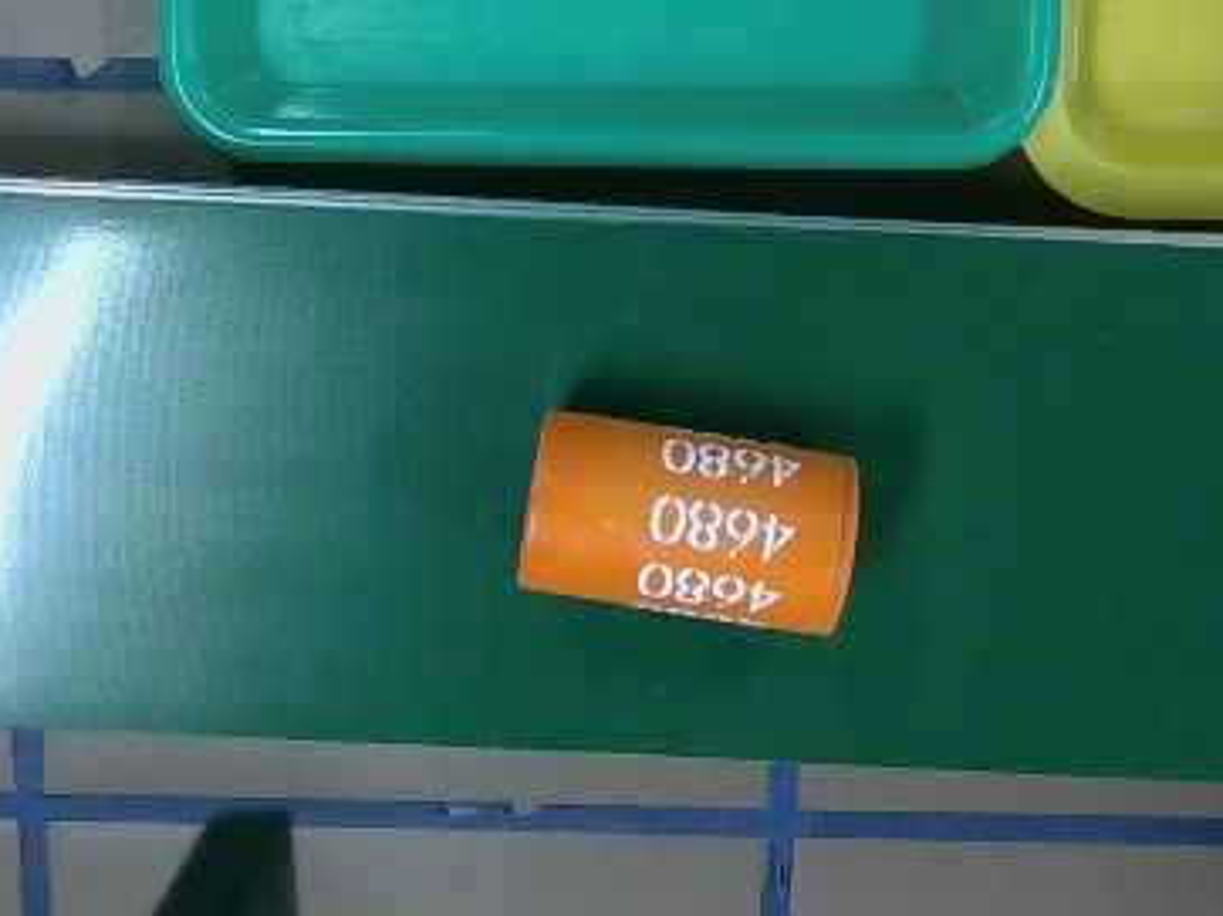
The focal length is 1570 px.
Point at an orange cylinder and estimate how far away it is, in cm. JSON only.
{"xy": [674, 522], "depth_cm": 38.8}
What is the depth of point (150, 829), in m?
0.513
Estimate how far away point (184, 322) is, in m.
0.412
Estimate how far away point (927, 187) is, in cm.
46.7
